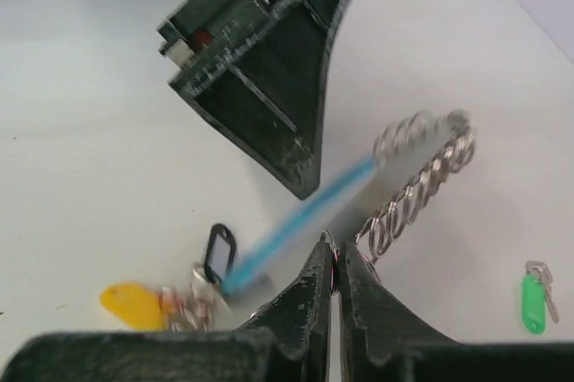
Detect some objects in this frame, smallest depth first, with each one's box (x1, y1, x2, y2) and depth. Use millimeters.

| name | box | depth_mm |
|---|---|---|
| yellow key tag | [99, 283, 165, 331] | 234 |
| green key tag | [522, 274, 546, 335] | 344 |

